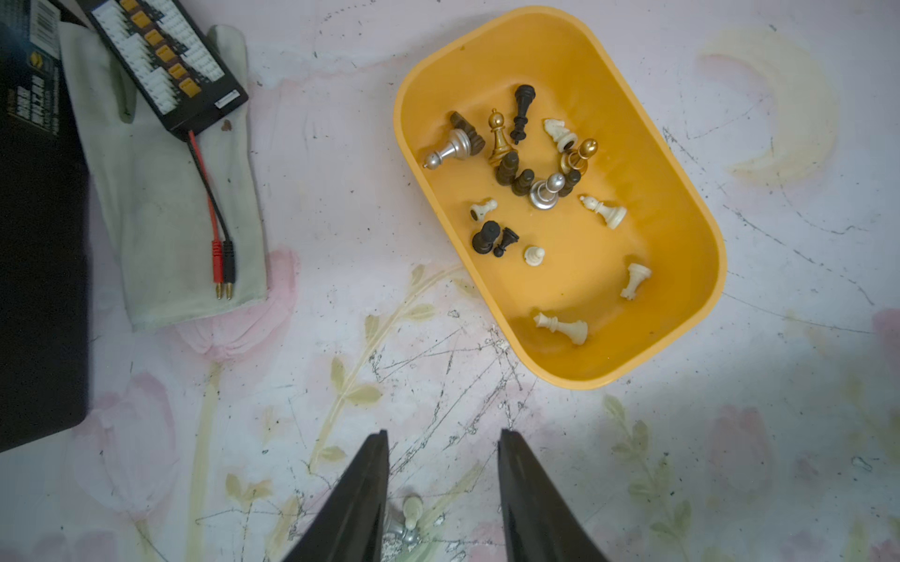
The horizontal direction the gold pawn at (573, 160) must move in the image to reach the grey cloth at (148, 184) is left.
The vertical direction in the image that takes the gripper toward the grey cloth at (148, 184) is up.
